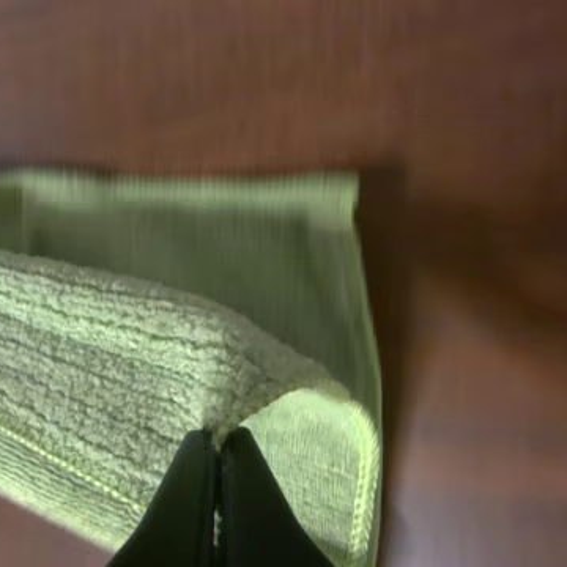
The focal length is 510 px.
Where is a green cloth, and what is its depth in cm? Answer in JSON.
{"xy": [32, 345], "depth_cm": 16.1}
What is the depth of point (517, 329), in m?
0.134
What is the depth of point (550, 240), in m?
0.131
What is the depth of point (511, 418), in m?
0.133
